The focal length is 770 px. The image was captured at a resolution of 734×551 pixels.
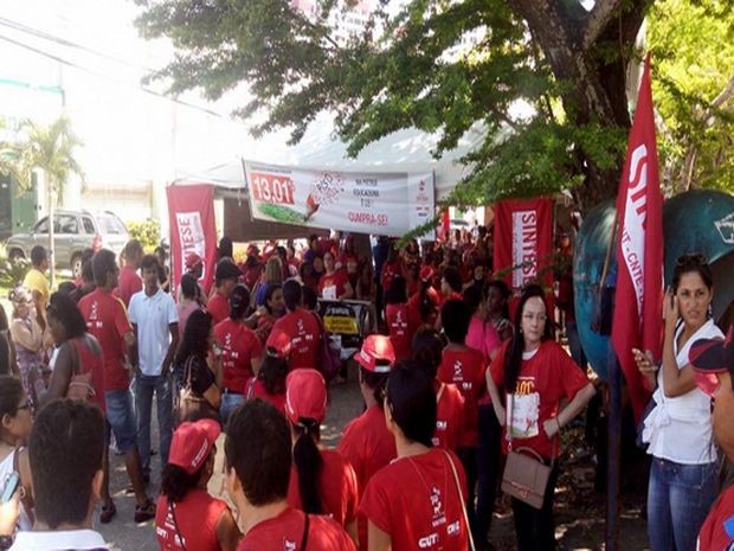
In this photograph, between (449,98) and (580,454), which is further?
(580,454)

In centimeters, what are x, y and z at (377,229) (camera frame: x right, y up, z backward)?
(11, 51, -849)

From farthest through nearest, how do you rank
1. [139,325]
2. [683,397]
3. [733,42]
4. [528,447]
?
[733,42], [139,325], [528,447], [683,397]

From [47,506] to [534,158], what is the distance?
12.0ft

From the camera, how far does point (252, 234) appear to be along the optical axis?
1487 centimetres

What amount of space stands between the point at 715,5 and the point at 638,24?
235 cm

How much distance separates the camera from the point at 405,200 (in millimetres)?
8320

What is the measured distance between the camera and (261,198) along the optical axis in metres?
9.66

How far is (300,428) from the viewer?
3.19 metres

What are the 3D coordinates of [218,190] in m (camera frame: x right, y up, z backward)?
(-2.08, 1.19, -10.77)

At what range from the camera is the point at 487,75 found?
552 cm

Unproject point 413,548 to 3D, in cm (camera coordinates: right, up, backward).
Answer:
(17, -97, -273)

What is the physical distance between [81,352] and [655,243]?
3.75 meters

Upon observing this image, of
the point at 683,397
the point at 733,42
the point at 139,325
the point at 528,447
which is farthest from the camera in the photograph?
the point at 733,42

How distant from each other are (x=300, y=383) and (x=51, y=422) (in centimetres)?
115

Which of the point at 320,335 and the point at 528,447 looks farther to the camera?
the point at 320,335

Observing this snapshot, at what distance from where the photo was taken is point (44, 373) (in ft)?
21.7

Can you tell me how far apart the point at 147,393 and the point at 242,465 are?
4523 millimetres

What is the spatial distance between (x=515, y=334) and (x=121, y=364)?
3.39 m

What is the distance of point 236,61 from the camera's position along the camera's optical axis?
21.4 ft

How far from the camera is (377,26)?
6.88 metres

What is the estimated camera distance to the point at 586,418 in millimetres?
7137

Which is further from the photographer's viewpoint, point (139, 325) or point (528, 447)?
point (139, 325)
